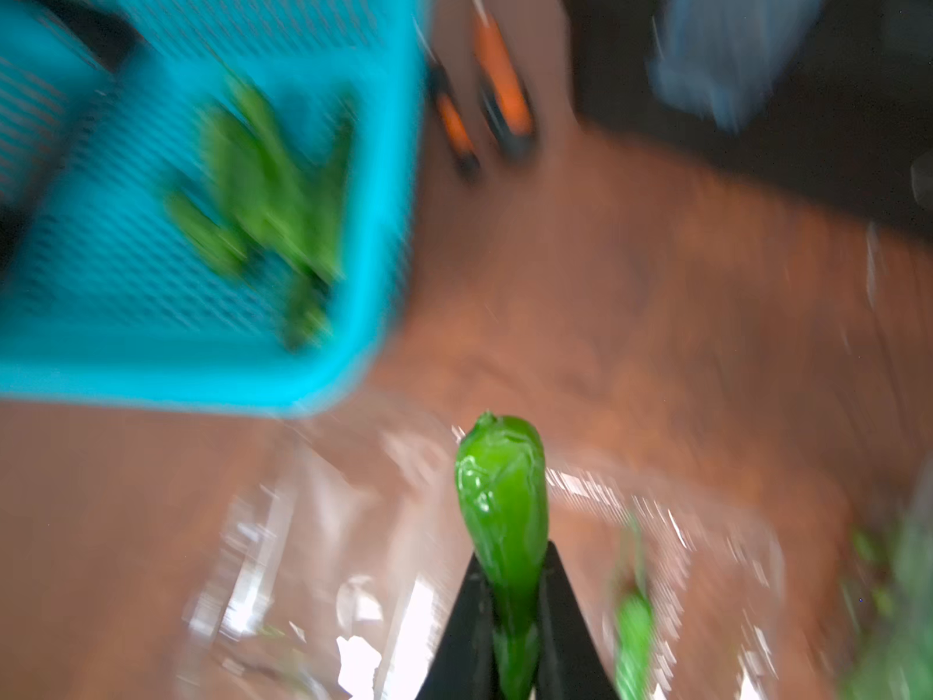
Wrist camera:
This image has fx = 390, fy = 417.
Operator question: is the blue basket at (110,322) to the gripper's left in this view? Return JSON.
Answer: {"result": true}
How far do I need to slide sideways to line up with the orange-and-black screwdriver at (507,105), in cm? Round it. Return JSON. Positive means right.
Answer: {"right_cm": -1}
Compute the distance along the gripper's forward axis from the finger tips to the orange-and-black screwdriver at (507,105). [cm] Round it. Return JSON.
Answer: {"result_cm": 21}
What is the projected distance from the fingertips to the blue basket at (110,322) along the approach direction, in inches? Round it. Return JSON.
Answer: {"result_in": 7}
